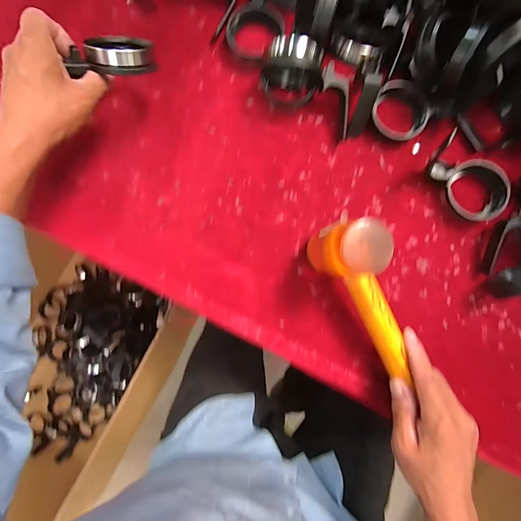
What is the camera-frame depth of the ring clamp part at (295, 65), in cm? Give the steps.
Opposite edges: (293, 32), (292, 107)
True span across the view ≈ 9.0 cm
Span in pixels = √((293 − 292)² + (107 − 32)²) = 75 px
Focal length ≈ 310 px
Distance from the camera = focal length × true span / span in pixels = 310 × 9.0 / 75 = 37.2 cm
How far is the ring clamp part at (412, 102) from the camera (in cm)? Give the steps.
Opposite edges: (401, 79), (401, 142)
True span across the view ≈ 8.0 cm
Span in pixels = 142 − 79 = 63 px
Distance from the camera = focal length × true span / span in pixels = 310 × 8.0 / 63 = 39.4 cm
